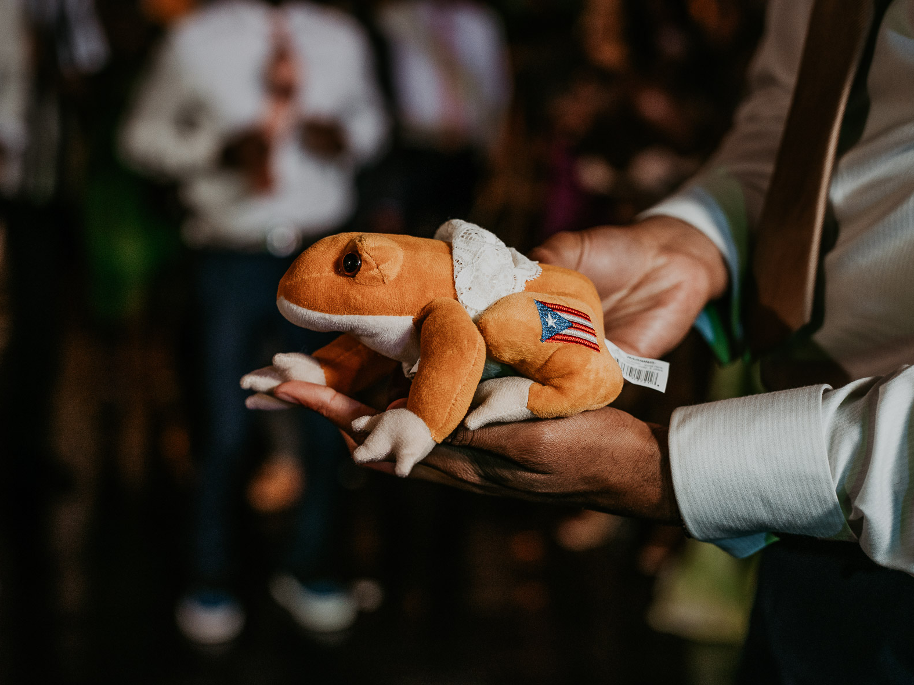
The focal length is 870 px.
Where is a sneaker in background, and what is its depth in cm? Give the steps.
Pixel: (314, 603)
Endpoints: (269, 586), (355, 620)
Size in the image = √((355 − 269)² + (620 − 586)²) = 92 px
Physical size ≈ 27.2 cm
Distance from the camera = focal length × physical size / size in the image = 870 × 27.2 / 92 = 257.2 cm
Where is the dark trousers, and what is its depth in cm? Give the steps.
Pixel: (231, 424)
Endpoints: (231, 252), (284, 568)
Size in the image = √((284 − 231)² + (568 − 252)²) = 320 px
Physical size ≈ 96.4 cm
Distance from the camera = focal length × physical size / size in the image = 870 × 96.4 / 320 = 262.1 cm
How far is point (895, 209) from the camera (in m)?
1.02
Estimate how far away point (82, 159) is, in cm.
311.0
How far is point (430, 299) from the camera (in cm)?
97.2
